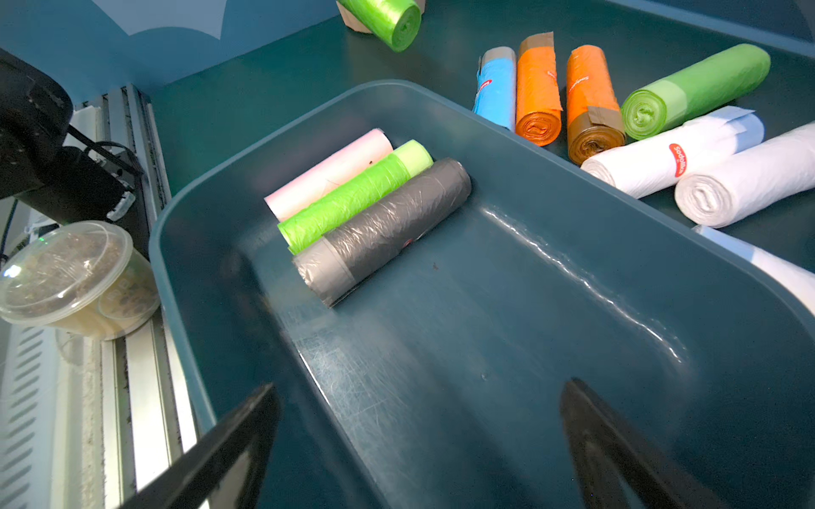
Taking the top-left corner as the origin, which would have the maximum y pixel coordinate, the blue roll at (493,107) or the bright green roll at (392,18)? the blue roll
Suppose you tipped the photo onto its side so its top edge faced right. Which of the blue roll at (493,107) or the bright green roll at (392,18) would sit nearer the right edge? the bright green roll
